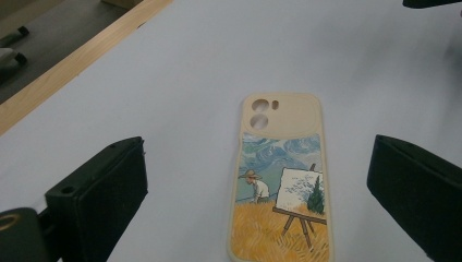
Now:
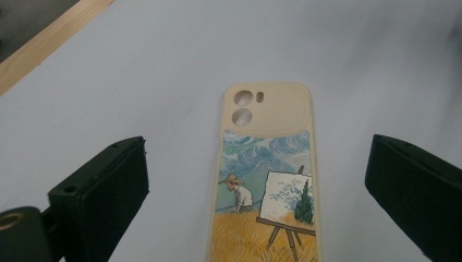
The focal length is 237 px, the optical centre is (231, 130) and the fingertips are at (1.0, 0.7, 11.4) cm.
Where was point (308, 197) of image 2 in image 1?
[320, 190]
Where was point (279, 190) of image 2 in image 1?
[293, 184]
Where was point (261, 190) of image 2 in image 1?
[276, 184]
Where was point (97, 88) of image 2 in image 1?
[127, 96]
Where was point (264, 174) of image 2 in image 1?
[279, 170]
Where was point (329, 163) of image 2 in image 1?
[338, 163]
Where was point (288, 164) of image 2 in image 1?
[301, 162]
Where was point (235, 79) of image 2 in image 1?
[253, 90]
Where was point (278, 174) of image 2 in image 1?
[292, 170]
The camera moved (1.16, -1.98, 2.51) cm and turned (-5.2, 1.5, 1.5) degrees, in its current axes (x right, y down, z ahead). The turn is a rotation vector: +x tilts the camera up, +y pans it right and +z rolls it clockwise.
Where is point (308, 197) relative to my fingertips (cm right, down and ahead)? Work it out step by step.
Match in image 1: (320, 190)
Lens distortion: small
With the camera's turn undone = (320, 190) rotated by (5.2, -1.5, -1.5) degrees = (313, 165)
Shift in y = 165 − 197 = -32 px
Pixels from centre = 165 − 130 = 35 px
Depth = (focal length × move down − pixels from centre × move ahead) / shift = (237 × (-1.98) − 35 × 2.51) / (-32) = (-469.26 − 87.85) / (-32) = -557.11 / (-32) = 17.4 cm
Right of the camera = (x − centre x) × depth / focal length = (308 − 231) × 17.4 / 237 = 5.7 cm
Down from the camera = (y − centre y) × depth / focal length = (197 − 130) × 17.4 / 237 = 4.9 cm
From the fingertips = (right, down, depth) − fingertips = (5.7, 4.9, 17.4) − (1.0, 0.7, 11.4) = (4.7, 4.2, 6.0) cm
Would closing now pinch that exact spot? no
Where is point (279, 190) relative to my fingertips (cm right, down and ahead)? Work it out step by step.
Match in image 1: (293, 184)
Lens distortion: small
With the camera's turn undone = (293, 184) rotated by (5.2, -1.5, -1.5) degrees = (287, 160)
Shift in y = 160 − 190 = -30 px
Pixels from centre = 160 − 130 = 30 px
Depth = (focal length × move down − pixels from centre × move ahead) / shift = (237 × (-1.98) − 30 × 2.51) / (-30) = (-469.26 − 75.3) / (-30) = -544.56 / (-30) = 18.2 cm
Right of the camera = (x − centre x) × depth / focal length = (279 − 231) × 18.2 / 237 = 3.7 cm
Down from the camera = (y − centre y) × depth / focal length = (190 − 130) × 18.2 / 237 = 4.6 cm
From the fingertips = (right, down, depth) − fingertips = (3.7, 4.6, 18.2) − (1.0, 0.7, 11.4) = (2.7, 3.9, 6.8) cm
Would closing now pinch that exact spot? no
